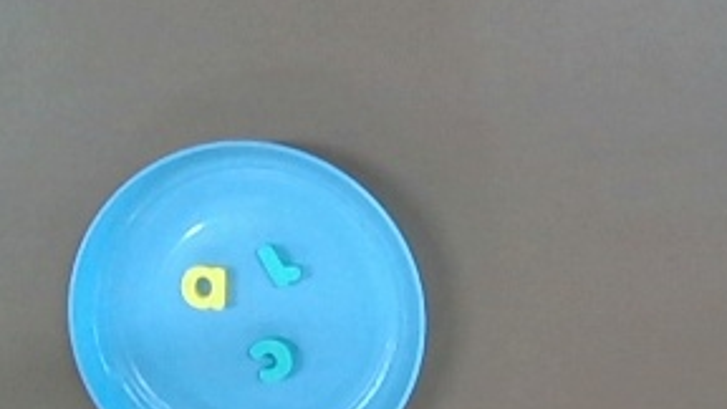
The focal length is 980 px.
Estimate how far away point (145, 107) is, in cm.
54.5
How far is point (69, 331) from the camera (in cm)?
57.0
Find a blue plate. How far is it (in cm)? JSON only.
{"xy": [263, 395], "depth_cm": 56.7}
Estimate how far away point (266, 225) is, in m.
0.550
